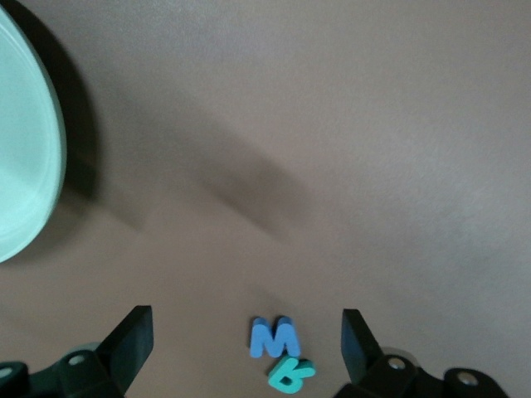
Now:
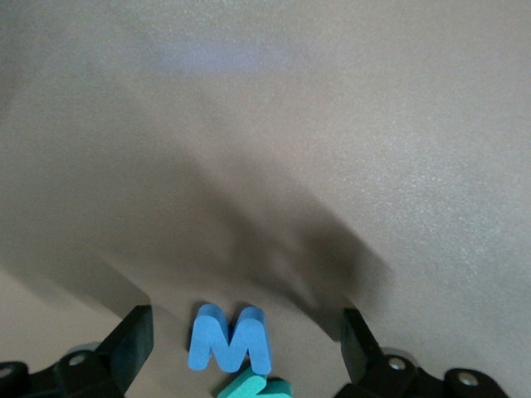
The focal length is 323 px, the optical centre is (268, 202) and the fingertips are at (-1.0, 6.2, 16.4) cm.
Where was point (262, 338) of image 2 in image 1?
[293, 334]
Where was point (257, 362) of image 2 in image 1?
[291, 350]
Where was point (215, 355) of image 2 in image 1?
[266, 347]
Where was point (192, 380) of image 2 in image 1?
[253, 365]
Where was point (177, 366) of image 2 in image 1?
[242, 357]
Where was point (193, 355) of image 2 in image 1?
[253, 349]
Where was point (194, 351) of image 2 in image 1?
[253, 347]
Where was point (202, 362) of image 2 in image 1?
[258, 353]
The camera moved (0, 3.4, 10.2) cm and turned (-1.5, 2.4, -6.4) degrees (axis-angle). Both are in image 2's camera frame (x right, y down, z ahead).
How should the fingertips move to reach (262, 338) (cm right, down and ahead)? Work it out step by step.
Match in image 1: (293, 334)
Lens distortion: small, but the point shifts too little to triangulate reliably
Estimated depth ≈ 14.1 cm
Right of the camera = (x - centre x) · depth / focal length = (262 - 268) · 14.1 / 323 = -0.3 cm
Down from the camera = (y - centre y) · depth / focal length = (338 - 202) · 14.1 / 323 = 5.9 cm
Offset = (right, down, depth) - fingertips = (-0.3, 5.9, 14.1) - (-1.0, 6.2, 16.4) = (0.7, -0.3, -2.3) cm
Between the fingers? yes
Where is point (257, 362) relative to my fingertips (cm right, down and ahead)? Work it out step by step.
Match in image 1: (291, 350)
Lens distortion: small
Corrected for the turn = (291, 350) rotated by (1.5, -2.4, 6.4) degrees = (261, 341)
Parallax in y = 341 - 362 = -21 px
Pixels from centre = 341 - 202 = 139 px
Depth = (focal length · move down - pixels from centre · move ahead) / parallax = (323 · 3.4 - 139 · 10.2) / (-21) = (1098.2 - 1417.8) / (-21) = -319.6 / (-21) = 15.2 cm
Right of the camera = (x - centre x) · depth / focal length = (257 - 268) · 15.2 / 323 = -0.5 cm
Down from the camera = (y - centre y) · depth / focal length = (362 - 202) · 15.2 / 323 = 7.5 cm
Offset = (right, down, depth) - fingertips = (-0.5, 7.5, 15.2) - (-1.0, 6.2, 16.4) = (0.5, 1.3, -1.2) cm
Between the fingers? maybe
